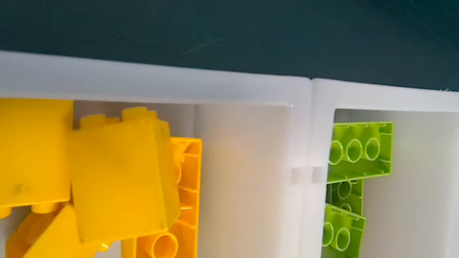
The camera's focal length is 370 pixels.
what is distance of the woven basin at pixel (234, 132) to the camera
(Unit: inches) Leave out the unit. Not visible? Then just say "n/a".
n/a
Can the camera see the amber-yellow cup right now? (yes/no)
no
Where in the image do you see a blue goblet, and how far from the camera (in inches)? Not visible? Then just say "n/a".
n/a
